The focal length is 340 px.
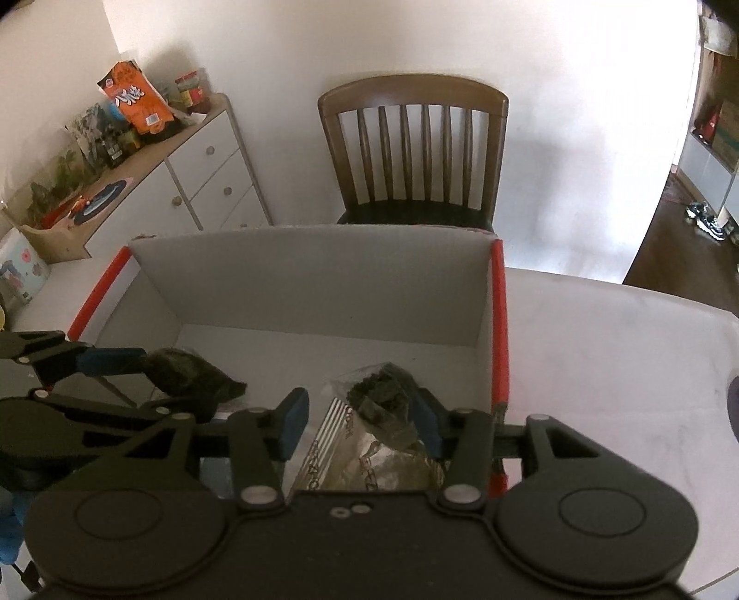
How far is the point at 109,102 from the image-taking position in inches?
24.47

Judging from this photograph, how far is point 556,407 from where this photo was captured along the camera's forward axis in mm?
208

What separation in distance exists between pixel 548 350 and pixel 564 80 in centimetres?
74.5

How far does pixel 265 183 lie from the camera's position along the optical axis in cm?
100.8

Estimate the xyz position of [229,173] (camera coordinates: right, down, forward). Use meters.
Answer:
(-0.371, -0.396, 0.849)

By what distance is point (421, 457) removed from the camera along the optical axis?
0.558ft

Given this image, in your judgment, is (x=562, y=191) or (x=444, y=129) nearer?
(x=444, y=129)

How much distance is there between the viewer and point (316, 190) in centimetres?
99.8

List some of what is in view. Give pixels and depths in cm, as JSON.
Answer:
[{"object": "white sideboard", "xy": [203, 180], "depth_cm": 75.0}, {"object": "orange snack bag", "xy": [134, 102], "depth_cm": 57.9}]

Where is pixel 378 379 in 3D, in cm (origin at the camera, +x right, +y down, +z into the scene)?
(1.0, 3.8, 20.7)

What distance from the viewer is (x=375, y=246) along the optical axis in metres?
0.19

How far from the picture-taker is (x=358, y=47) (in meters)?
0.62

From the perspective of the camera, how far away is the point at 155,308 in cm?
26.3

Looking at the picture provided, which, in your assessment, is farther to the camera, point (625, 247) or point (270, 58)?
point (625, 247)

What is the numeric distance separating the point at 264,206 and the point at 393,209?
1.464ft

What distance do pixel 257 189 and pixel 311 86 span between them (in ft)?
1.29

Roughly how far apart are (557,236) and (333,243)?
0.99m

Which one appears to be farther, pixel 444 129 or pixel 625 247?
pixel 625 247
